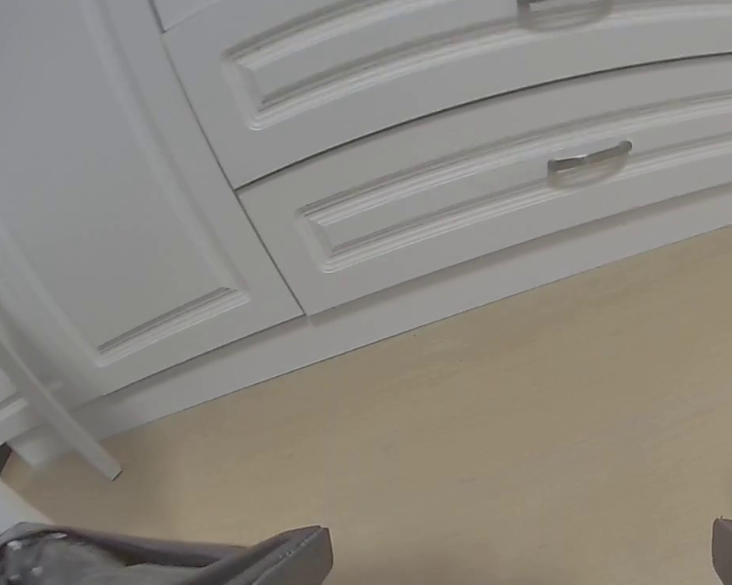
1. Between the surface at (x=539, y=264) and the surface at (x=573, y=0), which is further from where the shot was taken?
the surface at (x=539, y=264)
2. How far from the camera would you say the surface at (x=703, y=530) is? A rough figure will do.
about 0.20 meters
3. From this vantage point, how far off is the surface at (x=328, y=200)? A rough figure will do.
about 0.48 meters
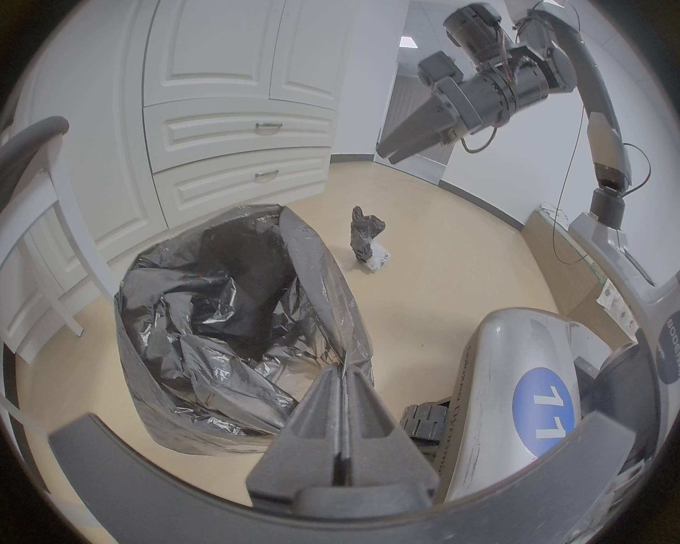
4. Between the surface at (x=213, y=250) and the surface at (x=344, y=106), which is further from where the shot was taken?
the surface at (x=344, y=106)
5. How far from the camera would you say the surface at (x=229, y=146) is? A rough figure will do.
about 0.46 meters
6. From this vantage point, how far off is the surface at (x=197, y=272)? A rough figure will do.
about 0.17 meters
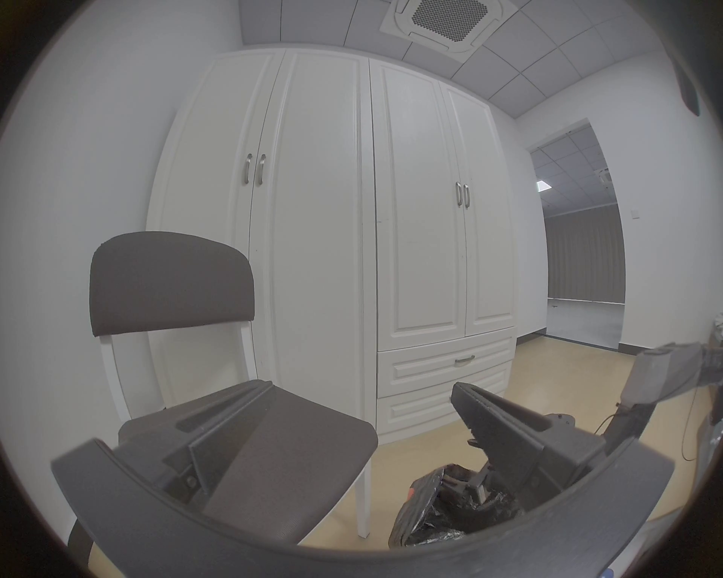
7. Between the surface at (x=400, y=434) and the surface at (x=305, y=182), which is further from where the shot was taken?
the surface at (x=400, y=434)
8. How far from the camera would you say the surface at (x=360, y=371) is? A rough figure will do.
about 0.64 meters
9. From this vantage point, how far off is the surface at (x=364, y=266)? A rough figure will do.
about 0.63 meters
